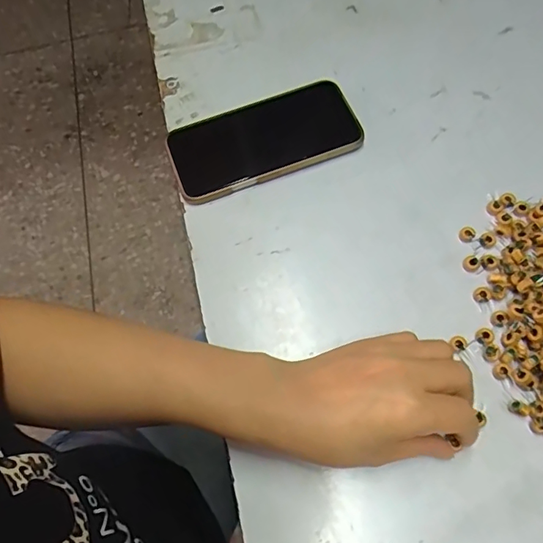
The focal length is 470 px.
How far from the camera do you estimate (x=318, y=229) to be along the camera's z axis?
1.256 ft

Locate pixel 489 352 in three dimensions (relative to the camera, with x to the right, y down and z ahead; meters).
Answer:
(0.152, 0.057, 0.332)

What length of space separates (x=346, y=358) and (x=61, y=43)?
1868mm

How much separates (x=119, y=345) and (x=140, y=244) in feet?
3.306

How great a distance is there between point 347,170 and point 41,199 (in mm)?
1181

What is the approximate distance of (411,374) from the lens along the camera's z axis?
0.883ft

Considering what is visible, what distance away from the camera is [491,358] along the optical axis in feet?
1.101

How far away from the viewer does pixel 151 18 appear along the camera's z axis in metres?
0.491

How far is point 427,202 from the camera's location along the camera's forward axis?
38.8cm

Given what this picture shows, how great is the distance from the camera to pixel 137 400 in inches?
11.12

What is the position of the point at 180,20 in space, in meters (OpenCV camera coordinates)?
(-0.094, -0.260, 0.492)

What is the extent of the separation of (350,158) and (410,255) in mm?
99

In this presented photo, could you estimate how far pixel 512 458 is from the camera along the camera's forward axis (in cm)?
31.0

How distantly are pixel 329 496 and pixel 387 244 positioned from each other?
0.619 feet

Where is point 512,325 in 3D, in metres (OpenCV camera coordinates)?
(0.171, 0.038, 0.337)

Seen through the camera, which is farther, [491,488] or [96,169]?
[96,169]

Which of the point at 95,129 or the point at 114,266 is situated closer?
the point at 114,266

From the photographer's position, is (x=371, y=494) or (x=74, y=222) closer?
(x=371, y=494)

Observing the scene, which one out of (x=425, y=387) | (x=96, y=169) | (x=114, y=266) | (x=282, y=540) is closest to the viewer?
(x=425, y=387)

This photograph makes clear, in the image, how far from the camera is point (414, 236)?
378mm

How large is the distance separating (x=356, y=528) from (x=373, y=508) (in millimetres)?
16

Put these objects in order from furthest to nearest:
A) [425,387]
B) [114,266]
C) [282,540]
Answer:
1. [114,266]
2. [282,540]
3. [425,387]

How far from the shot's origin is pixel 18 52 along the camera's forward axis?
5.528 ft
